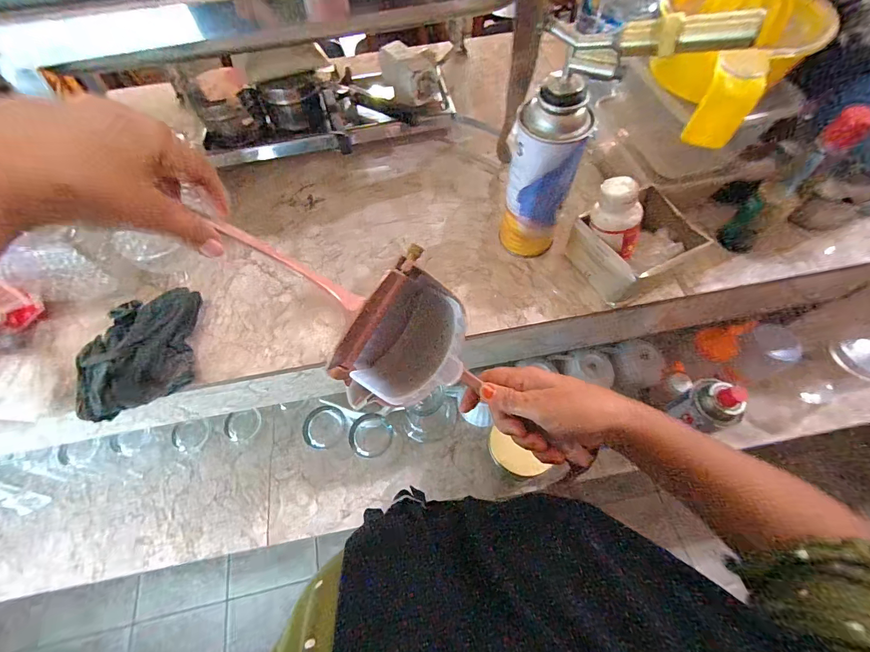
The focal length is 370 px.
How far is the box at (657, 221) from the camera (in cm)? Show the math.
Opposite edges: (566, 249), (730, 256)
Real size ≈ 18.0 cm
Size in the image = √((730 - 566)² + (256 - 249)²) = 164 px
Depth = focal length · real size / size in the image = 370 · 18.0 / 164 = 40.6 cm
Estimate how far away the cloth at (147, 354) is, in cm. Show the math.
Opposite edges: (197, 292), (79, 418)
Real size ≈ 18.4 cm
Size in the image = √((197 - 79)² + (418 - 292)²) = 173 px
Depth = focal length · real size / size in the image = 370 · 18.4 / 173 = 39.4 cm
